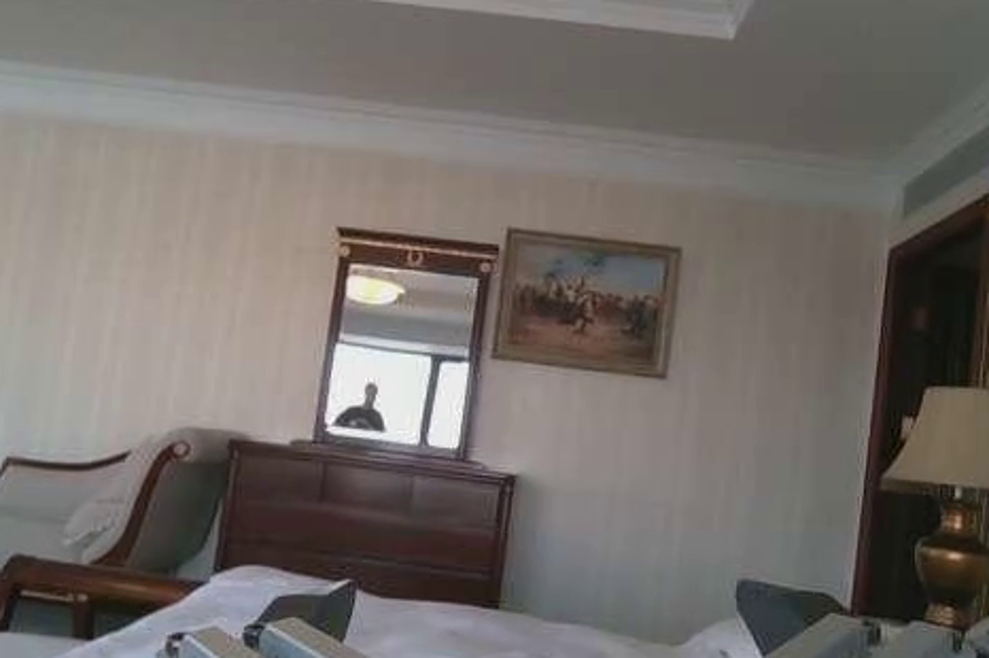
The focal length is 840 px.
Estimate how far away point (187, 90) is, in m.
3.80
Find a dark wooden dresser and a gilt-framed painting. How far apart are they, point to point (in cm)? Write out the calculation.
Dark wooden dresser: at (410, 527), depth ≈ 327.6 cm
Gilt-framed painting: at (586, 304), depth ≈ 377.0 cm
Difference in the image plane ≈ 118.8 cm
Depth difference = 377.0 - 327.6 = 49.4 cm
Straight-line distance = sqrt(difference in the image plane^2 + depth difference^2) = sqrt(118.8^2 + 49.4^2) = 128.7 cm
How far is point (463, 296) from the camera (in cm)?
375.2
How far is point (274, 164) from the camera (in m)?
3.83
